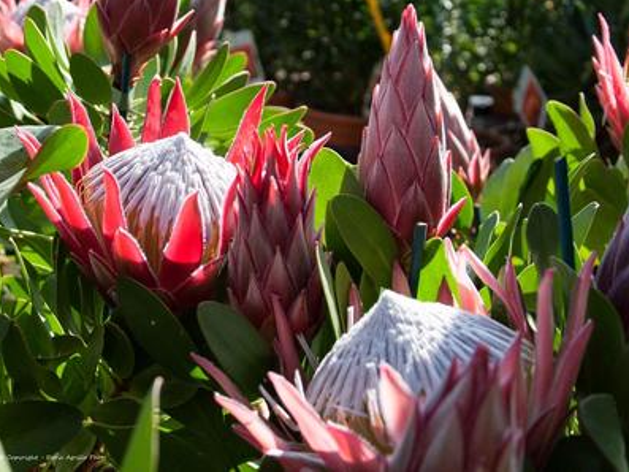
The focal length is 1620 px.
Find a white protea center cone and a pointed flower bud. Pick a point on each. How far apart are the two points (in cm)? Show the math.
White protea center cone: pixel (401, 350), depth ≈ 64.1 cm
Pointed flower bud: pixel (406, 140), depth ≈ 77.7 cm
Offset across the image ≈ 9.1 cm
Depth offset = 77.7 - 64.1 = 13.6 cm
Total distance = sqrt(offset across the image^2 + depth offset^2) = sqrt(9.1^2 + 13.6^2) = 16.4 cm
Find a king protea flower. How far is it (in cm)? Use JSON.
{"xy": [273, 235], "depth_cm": 72.8}
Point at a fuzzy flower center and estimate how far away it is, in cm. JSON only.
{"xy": [162, 190], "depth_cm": 74.8}
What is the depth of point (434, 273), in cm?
76.5
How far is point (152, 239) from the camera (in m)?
0.746
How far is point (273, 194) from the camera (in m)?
0.724
